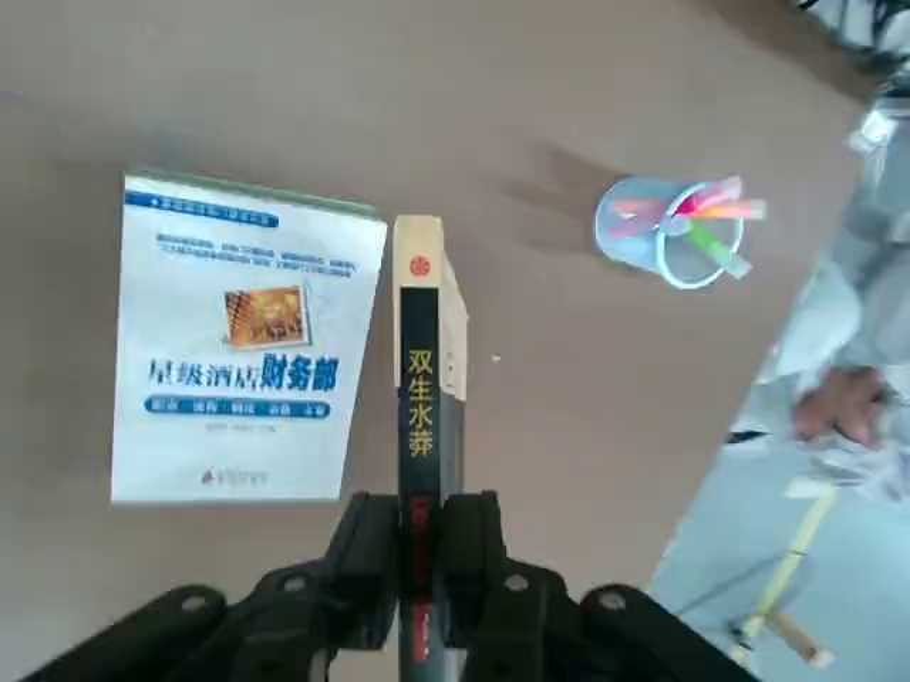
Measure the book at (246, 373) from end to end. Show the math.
Physical size ≈ 24.5 cm
Edges: (240, 499), (256, 188)
Apparent size = sqrt((256 - 240)^2 + (499 - 188)^2) = 311 px
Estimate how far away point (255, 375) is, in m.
0.412
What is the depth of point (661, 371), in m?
0.637
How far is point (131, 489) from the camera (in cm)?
41.0
